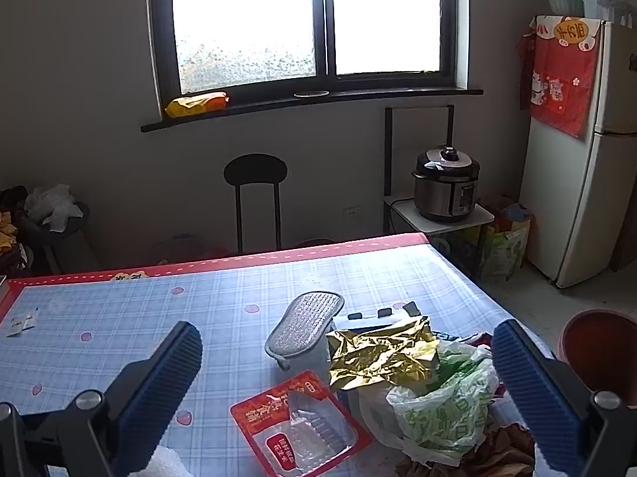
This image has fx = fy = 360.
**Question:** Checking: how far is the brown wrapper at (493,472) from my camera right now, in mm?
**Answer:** 309

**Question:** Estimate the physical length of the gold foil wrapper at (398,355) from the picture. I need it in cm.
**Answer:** 12.6

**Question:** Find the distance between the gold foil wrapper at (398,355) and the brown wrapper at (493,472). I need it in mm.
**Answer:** 184

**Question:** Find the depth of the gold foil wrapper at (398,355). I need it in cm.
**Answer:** 40.2

